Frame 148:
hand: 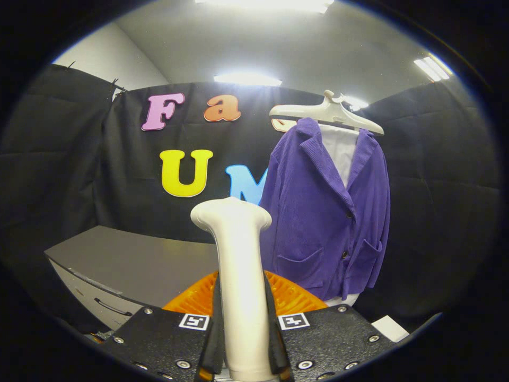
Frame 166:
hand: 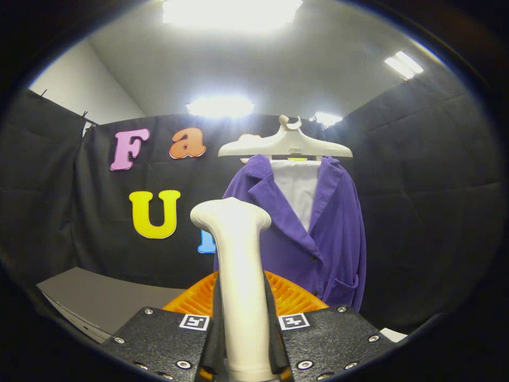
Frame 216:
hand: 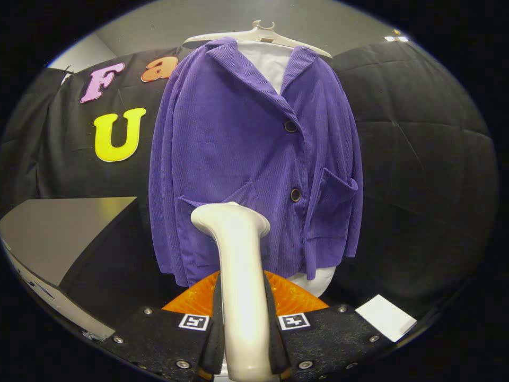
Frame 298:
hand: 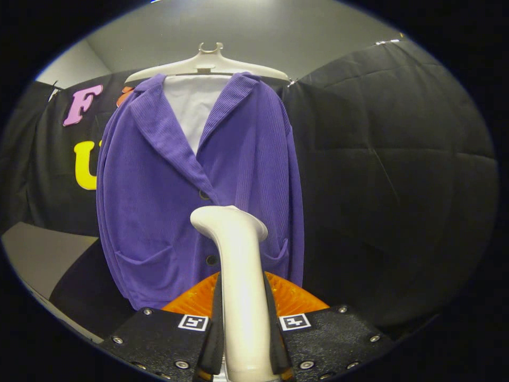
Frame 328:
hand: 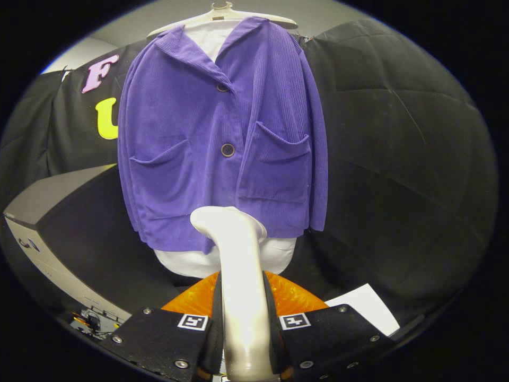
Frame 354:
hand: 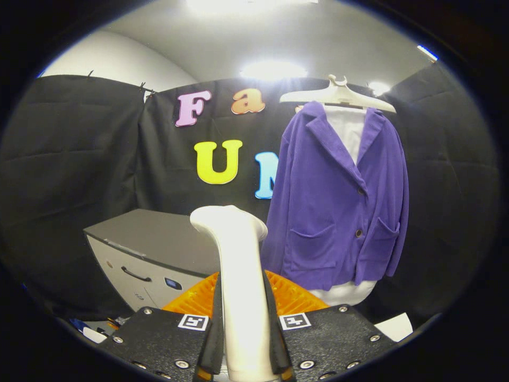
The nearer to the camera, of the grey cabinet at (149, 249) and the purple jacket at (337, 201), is the grey cabinet.
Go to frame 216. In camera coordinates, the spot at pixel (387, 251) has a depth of 54.9 cm.
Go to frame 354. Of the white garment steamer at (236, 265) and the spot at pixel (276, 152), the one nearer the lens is the white garment steamer at (236, 265).
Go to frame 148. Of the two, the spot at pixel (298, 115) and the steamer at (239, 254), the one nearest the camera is the steamer at (239, 254).
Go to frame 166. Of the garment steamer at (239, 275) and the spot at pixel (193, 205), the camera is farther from the spot at pixel (193, 205).
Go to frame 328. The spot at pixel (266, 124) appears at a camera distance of 27.5 cm.
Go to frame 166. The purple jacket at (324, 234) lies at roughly 38.4 cm from the camera.
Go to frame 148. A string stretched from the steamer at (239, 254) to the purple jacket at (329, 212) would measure 35.6 cm.
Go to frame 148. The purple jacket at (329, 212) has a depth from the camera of 41.5 cm.
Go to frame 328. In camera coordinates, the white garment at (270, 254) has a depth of 37.2 cm.
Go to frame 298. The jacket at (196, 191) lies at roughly 25.9 cm from the camera.
